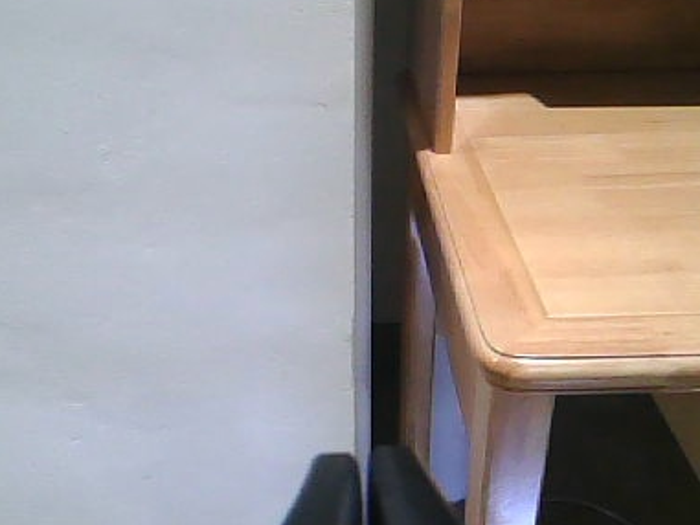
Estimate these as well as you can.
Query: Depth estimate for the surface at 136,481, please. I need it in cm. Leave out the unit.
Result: 88.1
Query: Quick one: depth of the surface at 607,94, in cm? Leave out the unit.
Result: 86.8
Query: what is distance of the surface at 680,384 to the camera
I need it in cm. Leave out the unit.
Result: 49.1
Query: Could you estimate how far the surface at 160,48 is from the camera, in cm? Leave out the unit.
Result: 68.3
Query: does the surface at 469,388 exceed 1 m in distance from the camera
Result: nope
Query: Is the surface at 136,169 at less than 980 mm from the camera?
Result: yep
